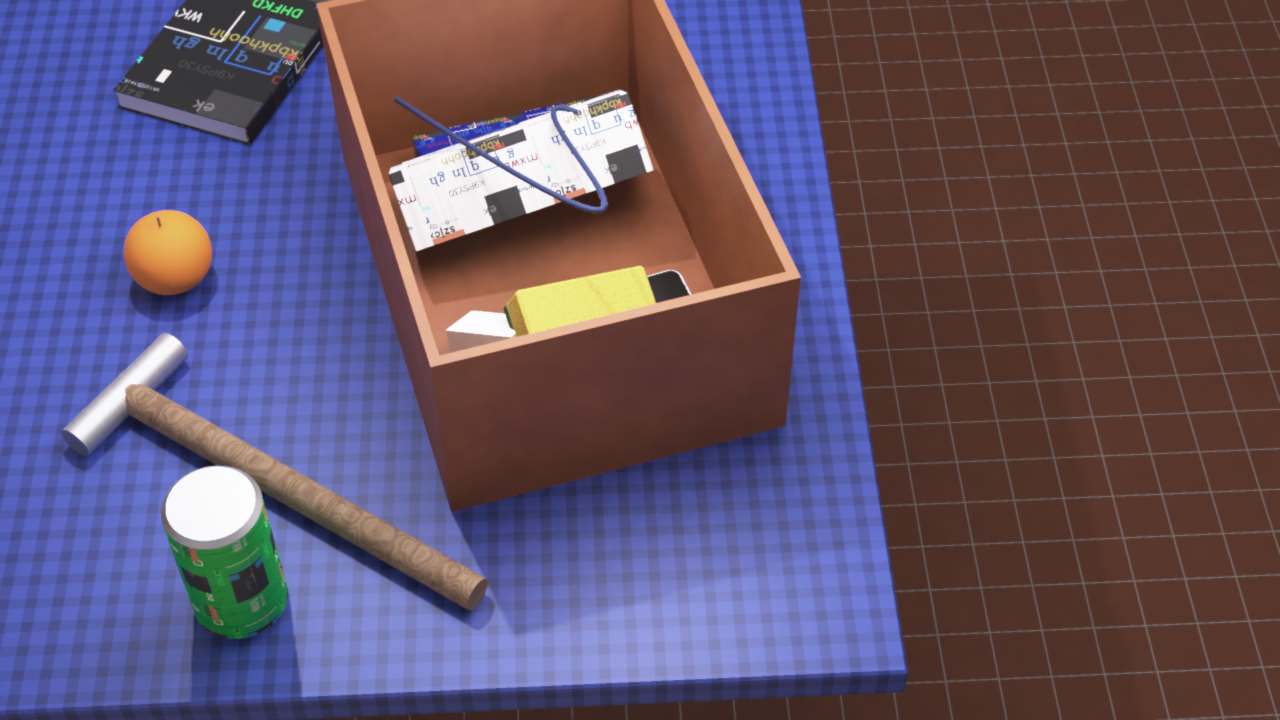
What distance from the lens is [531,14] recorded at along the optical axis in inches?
59.68

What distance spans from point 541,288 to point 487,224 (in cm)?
10.0

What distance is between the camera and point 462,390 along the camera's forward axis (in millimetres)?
1253

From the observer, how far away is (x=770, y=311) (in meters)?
1.292

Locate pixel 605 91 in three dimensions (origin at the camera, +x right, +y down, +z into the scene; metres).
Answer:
(-0.030, -0.232, 1.607)

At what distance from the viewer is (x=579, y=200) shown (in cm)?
154.8

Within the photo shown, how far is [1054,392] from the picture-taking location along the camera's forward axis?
2.332 m

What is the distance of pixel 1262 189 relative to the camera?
255.2cm

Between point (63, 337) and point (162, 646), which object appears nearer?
point (162, 646)

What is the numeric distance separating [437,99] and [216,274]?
234 millimetres

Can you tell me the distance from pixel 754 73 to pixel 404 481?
0.520m

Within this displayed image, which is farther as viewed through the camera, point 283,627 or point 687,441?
point 687,441

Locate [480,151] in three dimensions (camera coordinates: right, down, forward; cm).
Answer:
(-12.1, -15.9, 141.5)

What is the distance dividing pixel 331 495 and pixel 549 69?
0.438 m

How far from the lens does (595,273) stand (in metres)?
1.497

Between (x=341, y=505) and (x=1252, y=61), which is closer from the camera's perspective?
(x=341, y=505)

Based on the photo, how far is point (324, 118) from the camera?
161.3 centimetres
